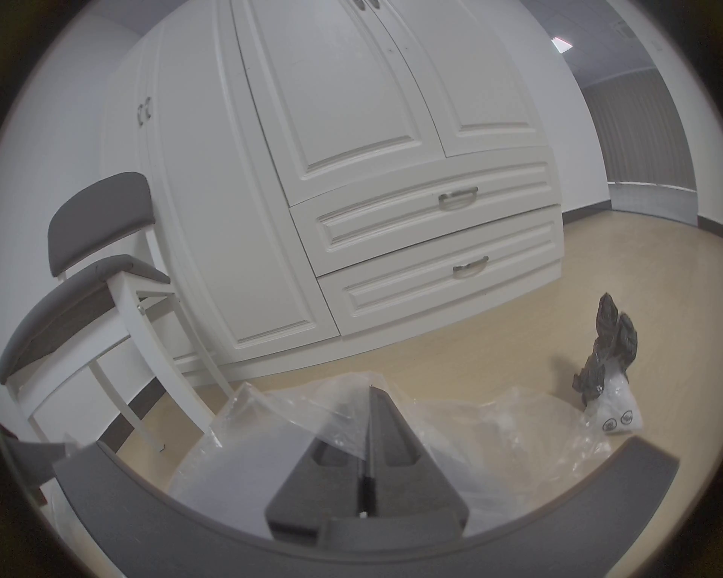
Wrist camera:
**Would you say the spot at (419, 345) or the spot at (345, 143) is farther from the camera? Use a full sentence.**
Out of the spot at (419, 345) and the spot at (345, 143), the one further from the camera is the spot at (419, 345).

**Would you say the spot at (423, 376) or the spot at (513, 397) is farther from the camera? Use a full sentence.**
Out of the spot at (423, 376) and the spot at (513, 397), the one further from the camera is the spot at (423, 376).

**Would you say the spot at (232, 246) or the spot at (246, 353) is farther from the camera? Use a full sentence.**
Out of the spot at (232, 246) and the spot at (246, 353), the one further from the camera is the spot at (246, 353).

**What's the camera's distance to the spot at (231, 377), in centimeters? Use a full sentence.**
The range from the camera to the spot at (231, 377) is 60.4 cm.

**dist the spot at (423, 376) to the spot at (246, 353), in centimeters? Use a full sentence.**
Measured in 3D, the distance from the spot at (423, 376) to the spot at (246, 353) is 53.3 cm.

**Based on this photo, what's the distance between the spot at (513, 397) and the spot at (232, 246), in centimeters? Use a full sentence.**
In the real scene, the spot at (513, 397) and the spot at (232, 246) are separated by 71.5 cm, point to point.

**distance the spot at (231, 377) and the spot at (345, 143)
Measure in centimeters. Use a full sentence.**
The segment joining the spot at (231, 377) and the spot at (345, 143) has a length of 82.8 cm.

